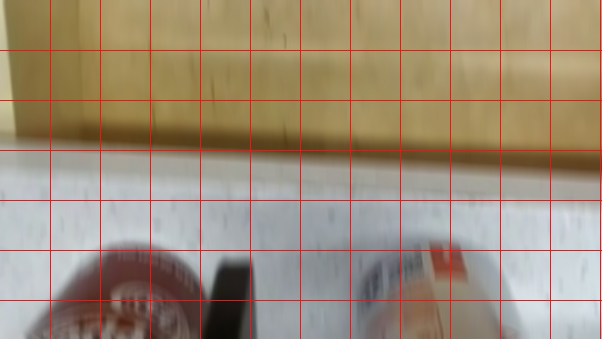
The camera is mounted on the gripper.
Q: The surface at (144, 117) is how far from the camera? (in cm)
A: 43.3 cm
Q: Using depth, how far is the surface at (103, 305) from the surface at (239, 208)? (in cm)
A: 6.2 cm
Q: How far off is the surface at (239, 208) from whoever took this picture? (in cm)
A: 27.9 cm
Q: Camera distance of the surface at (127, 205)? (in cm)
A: 28.1 cm
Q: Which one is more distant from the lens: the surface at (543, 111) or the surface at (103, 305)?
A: the surface at (543, 111)
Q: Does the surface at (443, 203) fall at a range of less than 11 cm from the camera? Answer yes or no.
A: no
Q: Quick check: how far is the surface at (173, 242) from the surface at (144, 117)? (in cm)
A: 16.3 cm
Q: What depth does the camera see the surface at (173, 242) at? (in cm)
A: 28.5 cm
